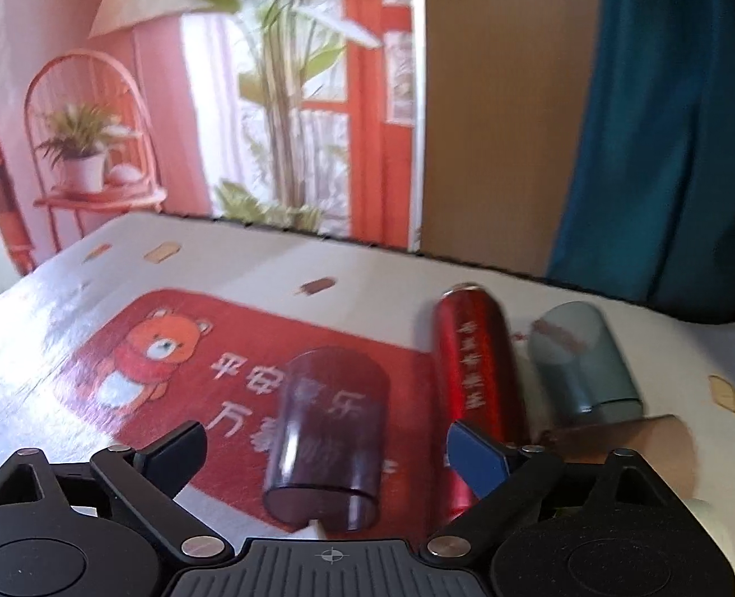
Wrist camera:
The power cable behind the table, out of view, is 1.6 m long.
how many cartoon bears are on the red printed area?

Just one

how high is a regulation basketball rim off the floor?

10 feet, about 3.05 m

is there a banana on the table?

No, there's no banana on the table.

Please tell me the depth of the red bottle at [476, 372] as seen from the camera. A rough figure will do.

244 mm

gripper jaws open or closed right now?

Open

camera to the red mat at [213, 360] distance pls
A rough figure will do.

332 mm

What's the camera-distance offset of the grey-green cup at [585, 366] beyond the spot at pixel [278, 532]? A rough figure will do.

40 mm

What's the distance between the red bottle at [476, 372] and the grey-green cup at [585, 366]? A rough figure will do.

83 mm

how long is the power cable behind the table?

The power cable is 1.6 m long.

